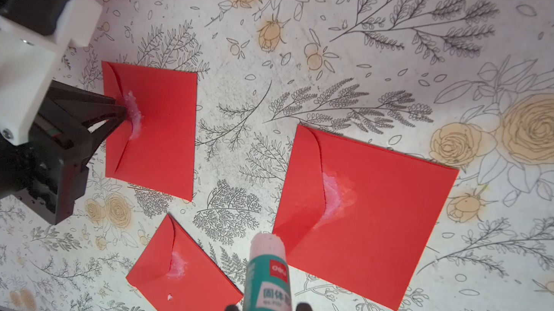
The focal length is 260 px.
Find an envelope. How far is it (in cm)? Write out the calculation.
Location: (363, 196)
Edges: (338, 285), (378, 147)
Size in the image = sqrt((378 - 338)^2 + (285 - 147)^2) = 144 px
Real size: about 10.9 cm
Distance = focal length * real size / size in the image = 260 * 10.9 / 144 = 19.7 cm
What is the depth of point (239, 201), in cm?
22.8
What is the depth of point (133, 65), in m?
0.236
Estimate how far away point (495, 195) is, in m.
0.159
